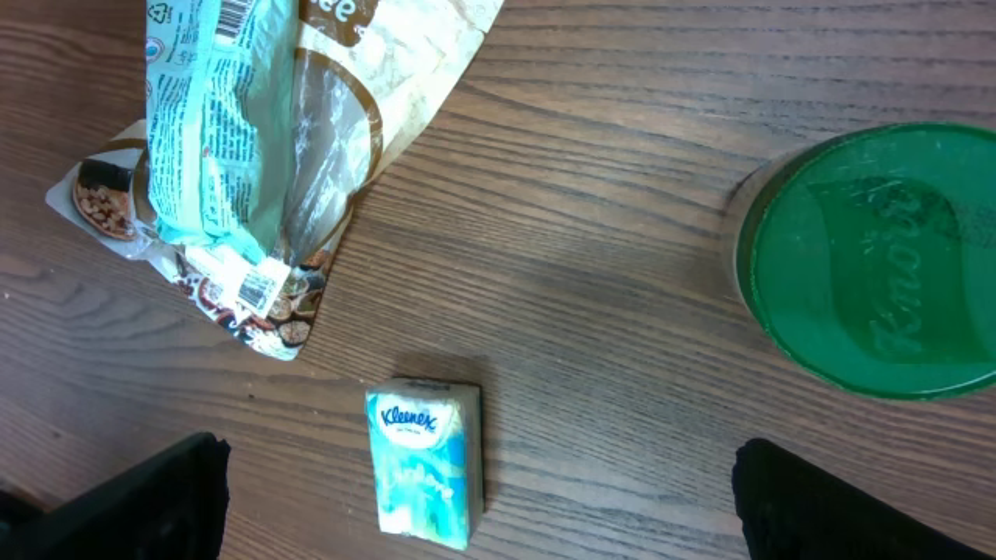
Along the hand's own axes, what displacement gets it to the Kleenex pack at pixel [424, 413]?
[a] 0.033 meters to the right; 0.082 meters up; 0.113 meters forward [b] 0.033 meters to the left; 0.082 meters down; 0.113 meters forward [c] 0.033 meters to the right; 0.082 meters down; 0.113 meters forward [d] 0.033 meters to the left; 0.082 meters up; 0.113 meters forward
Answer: [b] 0.033 meters to the left; 0.082 meters down; 0.113 meters forward
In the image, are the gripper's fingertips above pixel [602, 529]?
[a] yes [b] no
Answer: [a] yes
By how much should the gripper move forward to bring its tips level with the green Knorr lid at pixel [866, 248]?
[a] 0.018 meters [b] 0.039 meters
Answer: [b] 0.039 meters
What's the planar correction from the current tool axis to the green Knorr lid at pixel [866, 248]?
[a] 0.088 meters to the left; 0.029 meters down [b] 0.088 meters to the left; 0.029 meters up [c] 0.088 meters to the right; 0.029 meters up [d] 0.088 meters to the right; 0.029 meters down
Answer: [c] 0.088 meters to the right; 0.029 meters up
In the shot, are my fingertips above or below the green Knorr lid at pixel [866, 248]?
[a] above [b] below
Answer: [b] below
